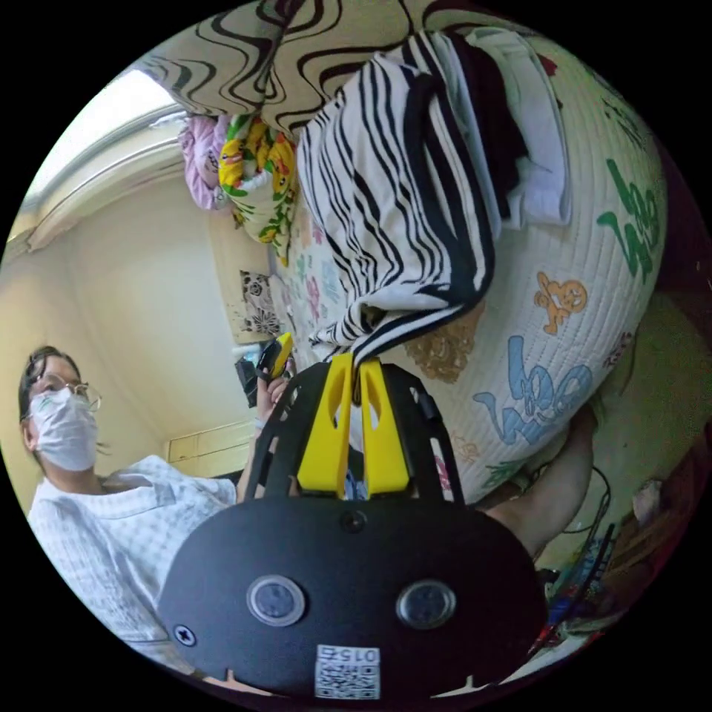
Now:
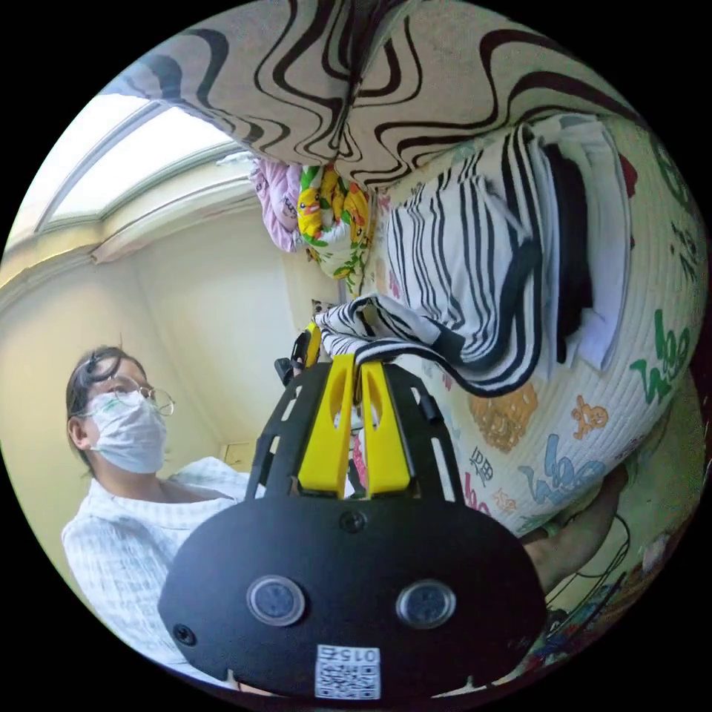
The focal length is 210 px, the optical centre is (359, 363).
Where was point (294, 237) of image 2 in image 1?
[215, 194]
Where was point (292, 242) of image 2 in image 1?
[213, 198]
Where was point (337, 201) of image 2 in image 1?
[262, 152]
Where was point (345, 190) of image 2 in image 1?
[272, 141]
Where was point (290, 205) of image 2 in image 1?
[212, 158]
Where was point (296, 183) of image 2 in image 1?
[221, 136]
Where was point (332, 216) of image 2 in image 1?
[255, 166]
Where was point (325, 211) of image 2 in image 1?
[248, 161]
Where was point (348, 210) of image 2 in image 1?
[272, 159]
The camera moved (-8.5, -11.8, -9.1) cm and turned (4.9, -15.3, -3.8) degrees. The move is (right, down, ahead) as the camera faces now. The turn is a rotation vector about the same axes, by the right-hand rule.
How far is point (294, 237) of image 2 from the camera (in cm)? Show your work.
In image 1: (215, 194)
Lens distortion: too large to triangulate
Estimated depth ≈ 100.6 cm
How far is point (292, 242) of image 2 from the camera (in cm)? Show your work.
In image 1: (213, 198)
Lens distortion: too large to triangulate
Estimated depth ≈ 102.1 cm
